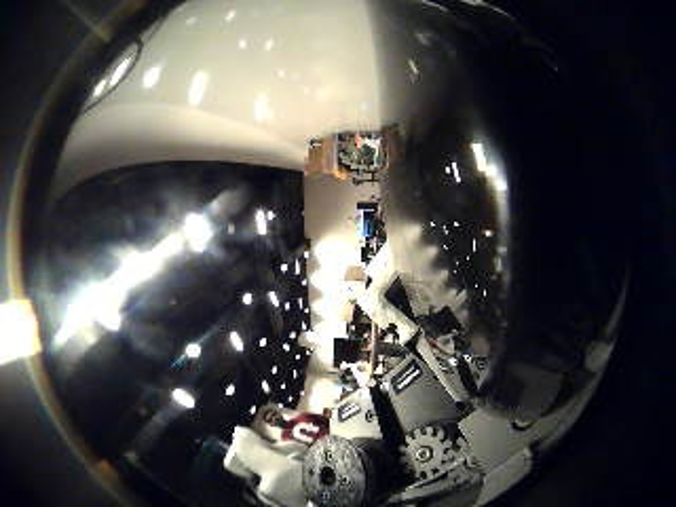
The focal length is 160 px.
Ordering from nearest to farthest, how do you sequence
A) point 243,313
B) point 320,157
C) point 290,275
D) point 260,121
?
point 260,121 < point 320,157 < point 243,313 < point 290,275

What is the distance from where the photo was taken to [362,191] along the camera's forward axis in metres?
5.298

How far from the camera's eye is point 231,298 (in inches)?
129.42

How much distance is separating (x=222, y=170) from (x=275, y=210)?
6.807 ft

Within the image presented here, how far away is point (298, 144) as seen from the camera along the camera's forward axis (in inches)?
85.70

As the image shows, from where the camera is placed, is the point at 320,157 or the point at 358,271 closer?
the point at 320,157

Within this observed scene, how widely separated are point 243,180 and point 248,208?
2.349 feet

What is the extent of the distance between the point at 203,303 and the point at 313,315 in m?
4.922

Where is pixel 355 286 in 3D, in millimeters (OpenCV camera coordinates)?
(730, 1366, 5961)

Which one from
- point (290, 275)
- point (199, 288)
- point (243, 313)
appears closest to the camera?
point (199, 288)

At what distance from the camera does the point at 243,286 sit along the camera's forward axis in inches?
145.33

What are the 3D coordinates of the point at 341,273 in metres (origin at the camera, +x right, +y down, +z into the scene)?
(0.171, 0.893, 6.079)

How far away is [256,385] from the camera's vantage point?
3635 millimetres

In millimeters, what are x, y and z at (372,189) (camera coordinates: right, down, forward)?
(1211, -2055, 5093)

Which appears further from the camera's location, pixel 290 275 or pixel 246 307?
pixel 290 275

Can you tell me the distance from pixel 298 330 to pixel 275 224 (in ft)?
14.872

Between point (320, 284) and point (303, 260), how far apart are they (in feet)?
3.876

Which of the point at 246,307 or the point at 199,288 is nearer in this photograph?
the point at 199,288

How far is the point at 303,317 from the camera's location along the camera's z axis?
21.410 feet

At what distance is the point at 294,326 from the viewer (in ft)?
19.875

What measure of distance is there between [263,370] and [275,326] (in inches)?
61.81

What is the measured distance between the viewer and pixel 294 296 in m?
5.903

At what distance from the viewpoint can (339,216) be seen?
18.848 feet
